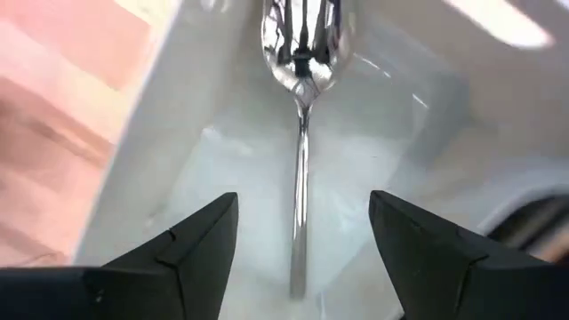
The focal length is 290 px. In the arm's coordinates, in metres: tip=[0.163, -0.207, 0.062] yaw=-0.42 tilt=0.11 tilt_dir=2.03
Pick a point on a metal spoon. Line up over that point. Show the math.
Metal spoon: pixel (302, 89)
Where the gripper would land: (311, 158)
Gap right in the image ≈ -0.005 m
Gap up in the image ≈ 0.041 m
Image right, in the arm's axes = (cos(yaw), sin(yaw)) = (cos(-0.42), sin(-0.42)) = (0.913, -0.408)
Image up, in the arm's axes = (-sin(yaw), cos(yaw)) = (0.408, 0.913)
Move = gap right × image right + gap up × image up = -0.005 × (0.913, -0.408) + 0.041 × (0.408, 0.913) = (0.012, 0.039) m
Target = tip + move = (0.163, -0.207) + (0.012, 0.039) = (0.175, -0.168) m
Length of the move = √(0.012² + 0.039²) = 0.041 m
Lined up before the move (within 0.02 m)? 0.041 ≥ 0.02, so no
